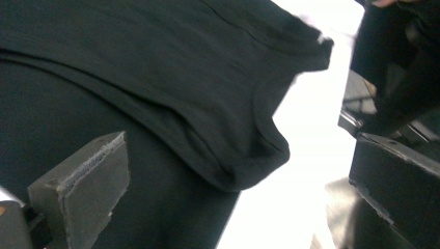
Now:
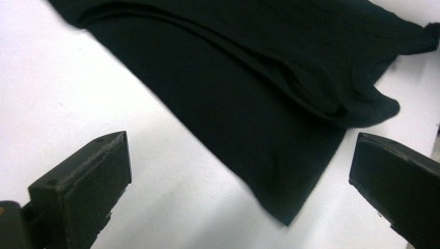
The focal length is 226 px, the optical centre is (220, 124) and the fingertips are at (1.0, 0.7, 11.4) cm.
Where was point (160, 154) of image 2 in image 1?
out of view
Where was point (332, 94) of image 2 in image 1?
[230, 139]
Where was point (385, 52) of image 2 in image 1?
[288, 72]
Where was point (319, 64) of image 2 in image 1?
[217, 101]
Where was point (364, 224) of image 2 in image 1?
out of view
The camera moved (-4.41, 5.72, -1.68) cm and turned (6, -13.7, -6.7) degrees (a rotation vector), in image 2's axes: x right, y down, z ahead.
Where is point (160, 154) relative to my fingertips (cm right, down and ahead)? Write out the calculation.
Same point in image 1: out of view, so can't triangulate
Depth by eye ≈ 14.0 cm
Right of the camera = (x - centre x) × depth / focal length = (160 - 220) × 14.0 / 226 = -3.7 cm
Down from the camera = (y - centre y) × depth / focal length = (154 - 124) × 14.0 / 226 = 1.9 cm
From the fingertips = (right, down, depth) - fingertips = (-3.7, 1.9, 14.0) - (1.0, 0.7, 11.4) = (-4.7, 1.2, 2.6) cm
Between the fingers? no
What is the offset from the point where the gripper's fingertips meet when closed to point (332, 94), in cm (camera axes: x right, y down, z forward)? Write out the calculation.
Same point in image 1: (230, 139)
Lens distortion: small
Without the rotation = (230, 139) rotated by (-6, 13.7, 6.7) degrees = (283, 169)
Disparity in y = 169 - 94 = 75 px
Pixels from centre = 169 - 124 = 45 px
Depth = (focal length × move down - pixels from centre × move ahead) / disparity = (226 × 5.72 - 45 × (-1.68)) / 75 = (1292.72 - (-75.6)) / 75 = 1368.32 / 75 = 18.2 cm
Right of the camera = (x - centre x) × depth / focal length = (332 - 220) × 18.2 / 226 = 9.0 cm
Down from the camera = (y - centre y) × depth / focal length = (94 - 124) × 18.2 / 226 = -2.4 cm
From the fingertips = (right, down, depth) - fingertips = (9.0, -2.4, 18.2) - (1.0, 0.7, 11.4) = (8.0, -3.1, 6.8) cm
Between the fingers? no
